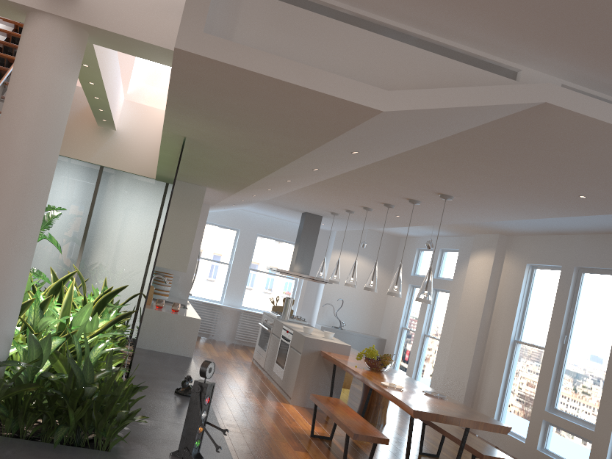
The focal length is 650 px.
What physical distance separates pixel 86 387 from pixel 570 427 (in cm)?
535

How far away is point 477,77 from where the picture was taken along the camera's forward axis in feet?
9.79

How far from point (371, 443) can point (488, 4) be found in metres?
5.14

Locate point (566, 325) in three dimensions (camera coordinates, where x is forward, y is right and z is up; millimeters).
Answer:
(7338, 2980, -1099)

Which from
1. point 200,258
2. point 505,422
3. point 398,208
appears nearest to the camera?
point 398,208

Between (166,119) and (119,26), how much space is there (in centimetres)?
61

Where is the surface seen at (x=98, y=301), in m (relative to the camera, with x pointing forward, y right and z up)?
(6.07, -1.93, -0.67)

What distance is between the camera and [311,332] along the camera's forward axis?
833 cm

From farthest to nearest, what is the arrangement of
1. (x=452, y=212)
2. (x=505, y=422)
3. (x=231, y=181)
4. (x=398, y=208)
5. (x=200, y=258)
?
(x=200, y=258) > (x=505, y=422) > (x=398, y=208) > (x=452, y=212) > (x=231, y=181)

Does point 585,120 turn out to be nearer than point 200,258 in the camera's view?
Yes

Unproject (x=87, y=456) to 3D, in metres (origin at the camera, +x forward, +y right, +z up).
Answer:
(3.36, -1.13, -1.17)

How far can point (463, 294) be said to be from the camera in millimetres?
9496

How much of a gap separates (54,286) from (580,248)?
18.6ft

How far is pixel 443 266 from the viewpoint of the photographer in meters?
10.8

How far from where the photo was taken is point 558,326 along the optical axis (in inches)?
291

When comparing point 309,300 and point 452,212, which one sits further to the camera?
point 309,300

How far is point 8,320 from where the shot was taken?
349cm

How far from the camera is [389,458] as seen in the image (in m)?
6.20

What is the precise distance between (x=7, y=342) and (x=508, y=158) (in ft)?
10.1

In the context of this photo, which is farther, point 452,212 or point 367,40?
point 452,212

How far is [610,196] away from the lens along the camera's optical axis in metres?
4.43

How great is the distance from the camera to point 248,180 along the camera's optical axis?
593 cm

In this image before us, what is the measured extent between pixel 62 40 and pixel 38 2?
0.21 m
